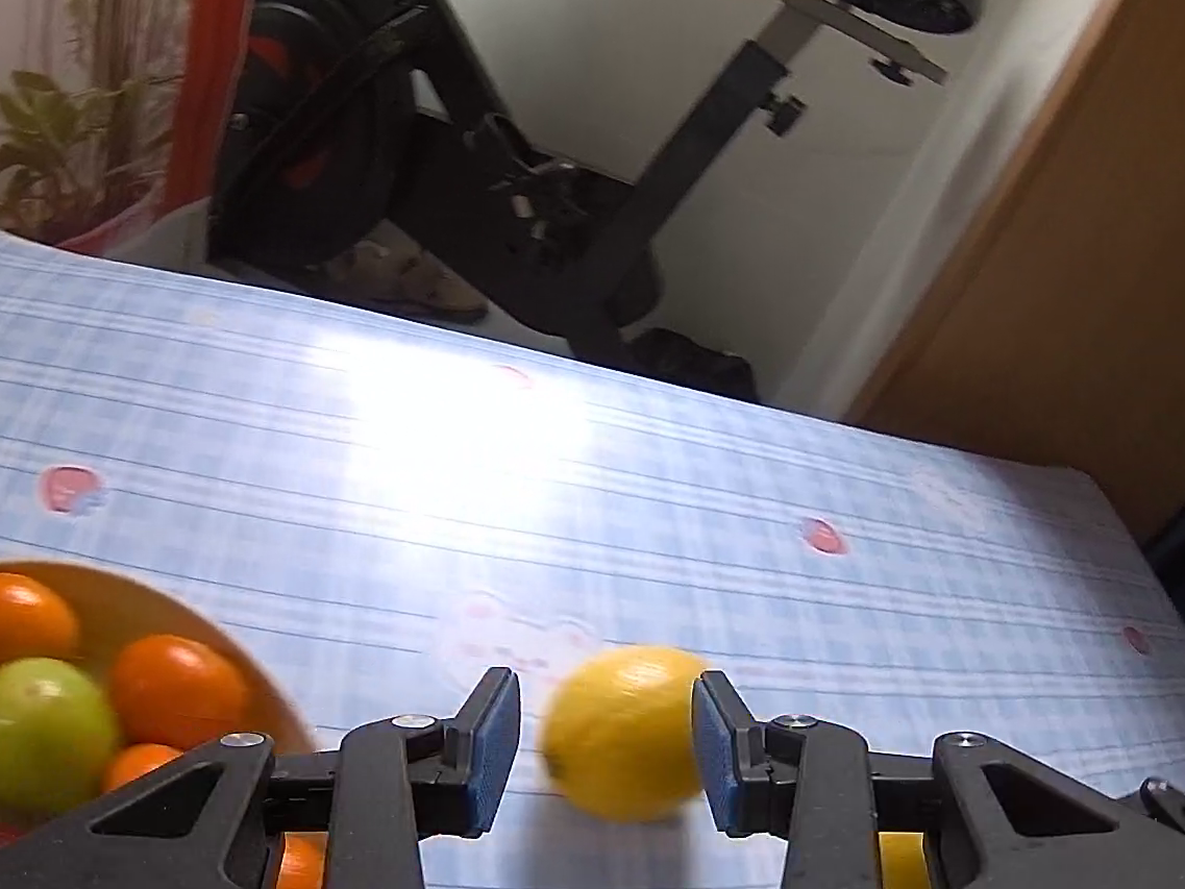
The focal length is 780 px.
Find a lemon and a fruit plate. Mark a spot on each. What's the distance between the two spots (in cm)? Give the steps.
Lemon: at (619, 720), depth ≈ 21.6 cm
Fruit plate: at (116, 608), depth ≈ 20.4 cm
Gap across the image ≈ 15.7 cm
Depth gap = 21.6 - 20.4 = 1.2 cm
Straight-line distance = √(gap across the image² + depth gap²) = √(15.7² + 1.2²) = 15.7 cm
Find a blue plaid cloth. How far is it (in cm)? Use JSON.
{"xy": [399, 509], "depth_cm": 30.5}
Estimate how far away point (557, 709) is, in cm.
22.4
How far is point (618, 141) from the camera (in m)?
1.12
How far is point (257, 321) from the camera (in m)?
0.36
